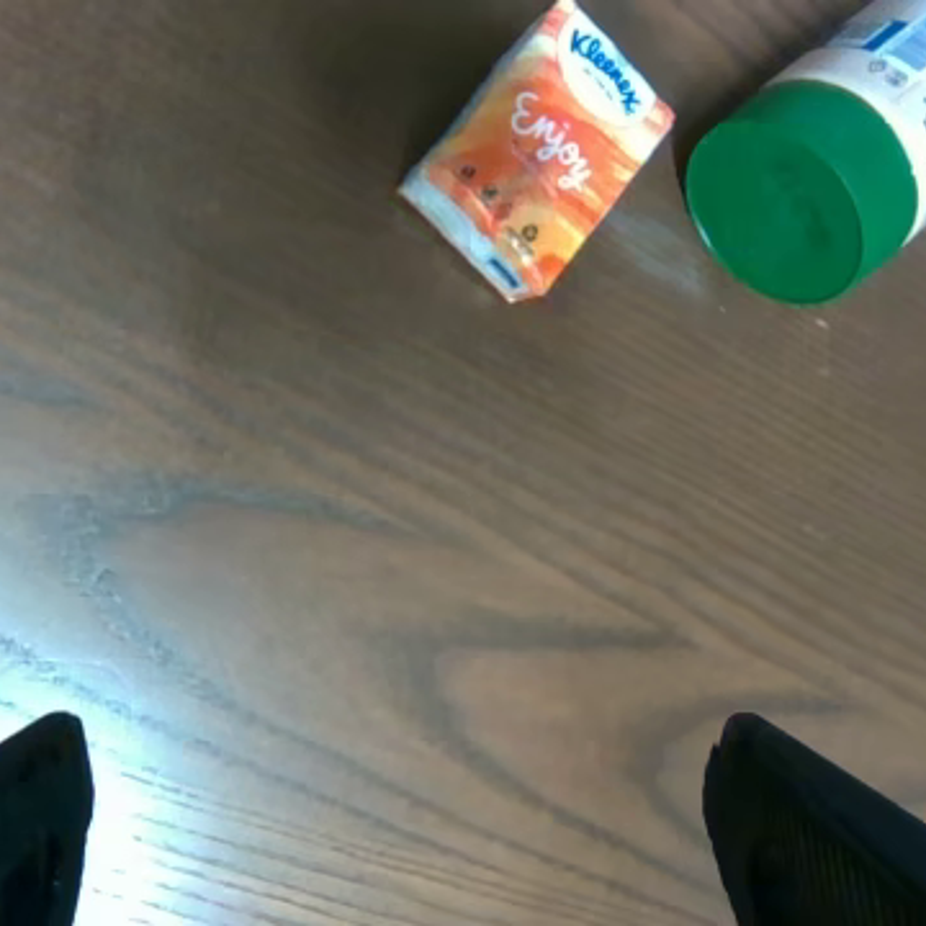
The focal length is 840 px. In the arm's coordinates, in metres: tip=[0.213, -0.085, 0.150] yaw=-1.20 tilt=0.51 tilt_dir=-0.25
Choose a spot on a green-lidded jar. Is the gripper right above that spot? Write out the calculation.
Green-lidded jar: pixel (865, 140)
Where the gripper would land: (220, 553)
Error right in the picture ≈ 0.169 m
Error up in the picture ≈ 0.119 m
Picture right, in the arm's axes = (cos(yaw), sin(yaw)) = (cos(-1.20), sin(-1.20)) = (0.362, -0.932)
Picture up, in the arm's axes = (-sin(yaw), cos(yaw)) = (0.932, 0.362)
Move = error right × picture right + error up × picture up = 0.169 × (0.362, -0.932) + 0.119 × (0.932, 0.362) = (0.172, -0.114) m
Target = tip + move = (0.213, -0.085) + (0.172, -0.114) = (0.385, -0.199) m
Length of the move = √(0.172² + (-0.114)²) = 0.206 m
Lined up (within 0.02 m)? 0.206 ≥ 0.02, so no
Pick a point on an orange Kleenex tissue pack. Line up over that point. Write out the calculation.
Orange Kleenex tissue pack: pixel (518, 183)
Where the gripper would land: (220, 553)
Error right in the picture ≈ 0.079 m
Error up in the picture ≈ 0.107 m
Picture right, in the arm's axes = (cos(yaw), sin(yaw)) = (cos(-1.20), sin(-1.20)) = (0.362, -0.932)
Picture up, in the arm's axes = (-sin(yaw), cos(yaw)) = (0.932, 0.362)
Move = error right × picture right + error up × picture up = 0.079 × (0.362, -0.932) + 0.107 × (0.932, 0.362) = (0.128, -0.035) m
Target = tip + move = (0.213, -0.085) + (0.128, -0.035) = (0.341, -0.120) m
Length of the move = √(0.128² + (-0.035)²) = 0.133 m
Lined up already (within 0.02 m)? 0.133 ≥ 0.02, so no
